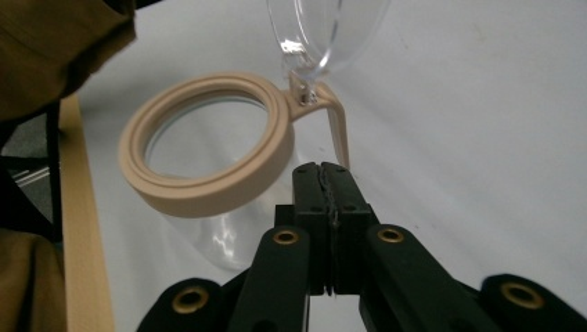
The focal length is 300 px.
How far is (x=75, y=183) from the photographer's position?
0.25m

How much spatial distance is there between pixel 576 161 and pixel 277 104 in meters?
0.21

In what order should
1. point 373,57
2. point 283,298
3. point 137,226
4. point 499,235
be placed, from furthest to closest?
point 373,57 > point 137,226 > point 499,235 > point 283,298

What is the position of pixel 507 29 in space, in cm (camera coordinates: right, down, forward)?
(21.6, -13.7, 30.1)

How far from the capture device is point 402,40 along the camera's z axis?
0.31 m

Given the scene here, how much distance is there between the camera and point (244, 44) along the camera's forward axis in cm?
33.9

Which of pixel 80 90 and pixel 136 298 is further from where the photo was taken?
pixel 80 90

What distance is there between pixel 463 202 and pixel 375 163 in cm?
6.2

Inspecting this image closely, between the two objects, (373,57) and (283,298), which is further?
(373,57)

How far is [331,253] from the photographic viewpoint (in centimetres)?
7.9

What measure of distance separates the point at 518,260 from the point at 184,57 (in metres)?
0.35

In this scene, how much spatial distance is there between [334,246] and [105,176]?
0.24 metres

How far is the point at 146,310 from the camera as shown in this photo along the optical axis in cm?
18.1

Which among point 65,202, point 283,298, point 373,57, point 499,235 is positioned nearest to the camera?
point 283,298

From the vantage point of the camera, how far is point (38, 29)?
20.5 centimetres

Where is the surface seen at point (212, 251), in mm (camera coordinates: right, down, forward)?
(-53, 56, 196)

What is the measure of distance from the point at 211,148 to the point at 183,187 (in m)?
0.14

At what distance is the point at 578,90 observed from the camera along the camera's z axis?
24.1 cm

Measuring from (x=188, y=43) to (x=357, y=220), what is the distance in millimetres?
351

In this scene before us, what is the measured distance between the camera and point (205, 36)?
1.186 ft

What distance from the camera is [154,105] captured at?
0.486 ft

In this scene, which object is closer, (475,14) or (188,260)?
(188,260)

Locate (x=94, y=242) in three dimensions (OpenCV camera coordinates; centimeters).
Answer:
(-14.4, 5.6, 21.7)
